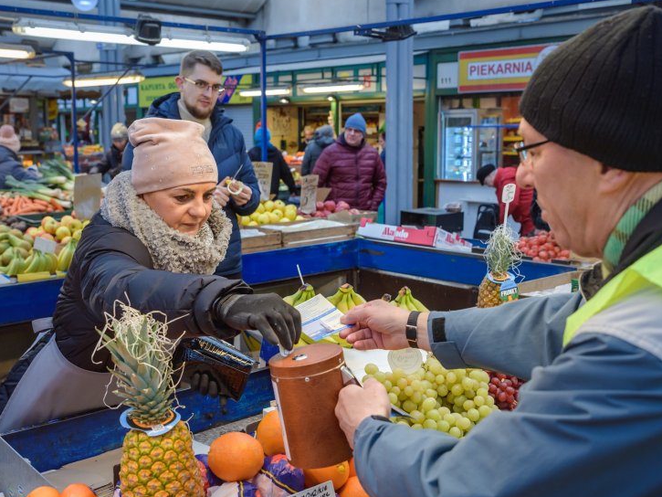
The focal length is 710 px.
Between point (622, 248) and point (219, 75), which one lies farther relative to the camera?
point (219, 75)

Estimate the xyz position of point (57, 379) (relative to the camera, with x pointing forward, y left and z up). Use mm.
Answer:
(2112, 820, -392)

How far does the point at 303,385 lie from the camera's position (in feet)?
4.32

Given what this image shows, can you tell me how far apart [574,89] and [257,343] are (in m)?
2.70

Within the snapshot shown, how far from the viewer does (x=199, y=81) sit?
3626 millimetres

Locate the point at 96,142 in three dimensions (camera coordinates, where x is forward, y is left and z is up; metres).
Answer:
(22.85, 7.63, 3.43)

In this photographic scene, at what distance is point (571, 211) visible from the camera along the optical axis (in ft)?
3.64

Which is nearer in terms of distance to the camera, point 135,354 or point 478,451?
point 478,451

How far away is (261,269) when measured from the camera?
518 cm

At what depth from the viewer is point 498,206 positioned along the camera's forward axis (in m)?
9.03

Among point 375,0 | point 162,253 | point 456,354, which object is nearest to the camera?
point 456,354

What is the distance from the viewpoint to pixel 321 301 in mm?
2174

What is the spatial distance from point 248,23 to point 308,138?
3.40m

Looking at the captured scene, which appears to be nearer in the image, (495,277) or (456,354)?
(456,354)

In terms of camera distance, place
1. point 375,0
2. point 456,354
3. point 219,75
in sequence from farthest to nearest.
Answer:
1. point 375,0
2. point 219,75
3. point 456,354

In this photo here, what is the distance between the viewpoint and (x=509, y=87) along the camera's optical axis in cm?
1140

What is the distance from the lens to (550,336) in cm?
151

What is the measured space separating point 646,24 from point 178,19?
58.4 ft

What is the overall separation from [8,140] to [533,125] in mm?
9906

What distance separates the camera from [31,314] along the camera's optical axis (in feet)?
14.4

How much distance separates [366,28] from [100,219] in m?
4.71

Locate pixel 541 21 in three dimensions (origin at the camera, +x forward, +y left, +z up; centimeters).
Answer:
(1089, -324, 350)

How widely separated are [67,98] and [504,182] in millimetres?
15703
